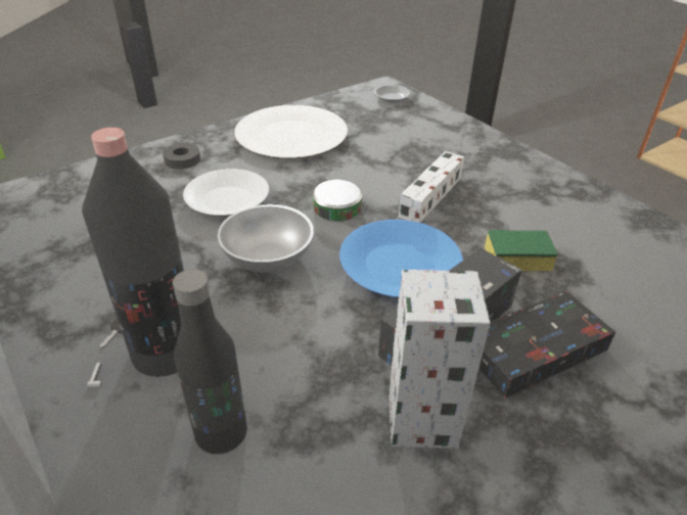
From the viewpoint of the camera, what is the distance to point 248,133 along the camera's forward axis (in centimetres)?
120.1

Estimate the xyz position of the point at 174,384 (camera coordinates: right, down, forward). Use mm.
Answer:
(-209, 157, 704)

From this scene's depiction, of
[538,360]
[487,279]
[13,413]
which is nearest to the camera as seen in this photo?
[13,413]

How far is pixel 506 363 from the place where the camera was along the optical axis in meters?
0.69

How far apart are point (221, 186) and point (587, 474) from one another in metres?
0.75

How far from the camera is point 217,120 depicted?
281.5 cm

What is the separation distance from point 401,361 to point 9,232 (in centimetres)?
73.3

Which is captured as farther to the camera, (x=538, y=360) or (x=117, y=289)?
(x=538, y=360)

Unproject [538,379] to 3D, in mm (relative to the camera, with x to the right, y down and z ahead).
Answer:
(241, 151, 709)

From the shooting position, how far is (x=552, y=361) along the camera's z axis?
27.47 inches

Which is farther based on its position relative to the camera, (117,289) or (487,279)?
(487,279)

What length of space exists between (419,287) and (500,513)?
0.25m

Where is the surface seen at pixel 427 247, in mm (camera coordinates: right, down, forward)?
(135, -16, 914)

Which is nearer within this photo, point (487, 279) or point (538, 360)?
point (538, 360)

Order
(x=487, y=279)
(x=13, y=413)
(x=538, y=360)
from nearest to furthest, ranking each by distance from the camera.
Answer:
(x=13, y=413)
(x=538, y=360)
(x=487, y=279)

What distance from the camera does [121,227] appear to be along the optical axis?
567mm

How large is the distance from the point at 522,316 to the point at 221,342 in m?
0.41

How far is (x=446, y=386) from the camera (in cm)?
57.3

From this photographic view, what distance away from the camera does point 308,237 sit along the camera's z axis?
2.922 ft

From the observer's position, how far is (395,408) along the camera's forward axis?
60.9 cm

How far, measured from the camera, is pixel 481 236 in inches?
37.44

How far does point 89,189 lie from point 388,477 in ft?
1.42

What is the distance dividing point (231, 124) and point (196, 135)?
0.09 m
